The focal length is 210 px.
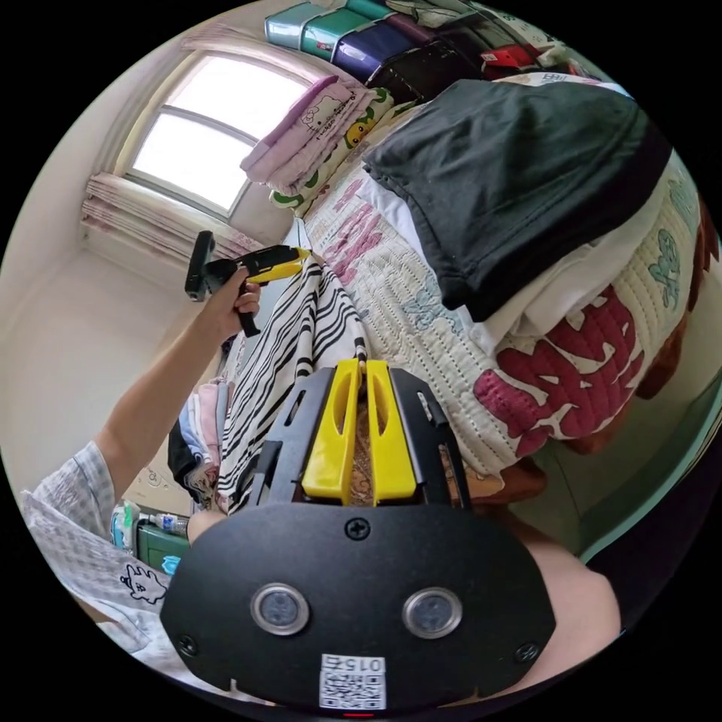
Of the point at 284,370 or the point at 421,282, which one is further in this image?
the point at 284,370

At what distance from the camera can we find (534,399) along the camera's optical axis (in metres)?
0.11

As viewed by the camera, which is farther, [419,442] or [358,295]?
[358,295]

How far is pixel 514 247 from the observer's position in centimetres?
8.7

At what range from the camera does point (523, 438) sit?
0.385 feet

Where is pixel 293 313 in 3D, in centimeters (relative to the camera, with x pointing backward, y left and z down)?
(-37.5, 11.8, -10.0)

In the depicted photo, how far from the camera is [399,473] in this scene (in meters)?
0.06

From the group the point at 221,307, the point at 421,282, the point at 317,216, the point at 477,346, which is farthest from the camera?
the point at 317,216

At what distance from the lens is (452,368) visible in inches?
6.22

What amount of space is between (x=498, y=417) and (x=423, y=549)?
12.1cm

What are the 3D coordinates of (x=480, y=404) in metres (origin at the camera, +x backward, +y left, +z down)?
(-0.137, -0.089, 0.027)

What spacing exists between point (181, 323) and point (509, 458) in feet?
8.09

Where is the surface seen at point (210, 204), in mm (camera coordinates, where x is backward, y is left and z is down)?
(-1463, 1500, -1666)

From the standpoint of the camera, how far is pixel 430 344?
0.18 metres

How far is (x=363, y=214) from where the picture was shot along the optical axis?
0.37m

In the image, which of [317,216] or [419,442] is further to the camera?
[317,216]

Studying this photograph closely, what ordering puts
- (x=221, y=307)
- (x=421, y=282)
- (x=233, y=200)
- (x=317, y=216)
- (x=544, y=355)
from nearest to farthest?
(x=544, y=355), (x=421, y=282), (x=221, y=307), (x=317, y=216), (x=233, y=200)

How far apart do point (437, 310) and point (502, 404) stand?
9.8cm

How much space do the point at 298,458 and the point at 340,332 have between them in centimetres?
20.6

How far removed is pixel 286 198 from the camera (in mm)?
1008

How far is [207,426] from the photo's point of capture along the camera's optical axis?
65.5 centimetres

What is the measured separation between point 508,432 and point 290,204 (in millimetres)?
1494

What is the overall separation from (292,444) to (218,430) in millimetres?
810
